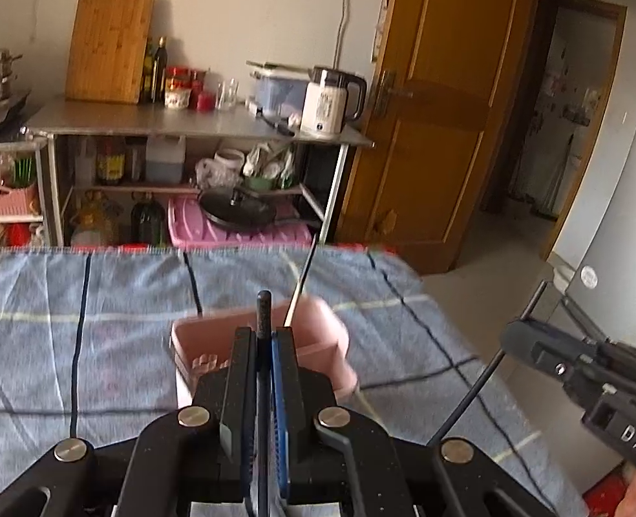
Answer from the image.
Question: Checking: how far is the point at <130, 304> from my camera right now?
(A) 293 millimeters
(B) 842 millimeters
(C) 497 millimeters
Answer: C

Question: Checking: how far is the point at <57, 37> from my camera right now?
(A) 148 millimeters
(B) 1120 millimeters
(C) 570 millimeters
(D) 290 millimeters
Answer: B

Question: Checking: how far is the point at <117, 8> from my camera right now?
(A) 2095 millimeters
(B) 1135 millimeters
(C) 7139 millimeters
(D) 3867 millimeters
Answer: B

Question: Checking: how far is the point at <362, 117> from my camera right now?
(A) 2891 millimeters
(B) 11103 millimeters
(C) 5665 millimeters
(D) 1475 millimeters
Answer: D

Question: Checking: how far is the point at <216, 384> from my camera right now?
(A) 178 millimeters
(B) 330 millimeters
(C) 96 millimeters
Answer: C

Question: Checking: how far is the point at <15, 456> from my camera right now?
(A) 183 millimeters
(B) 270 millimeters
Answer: B

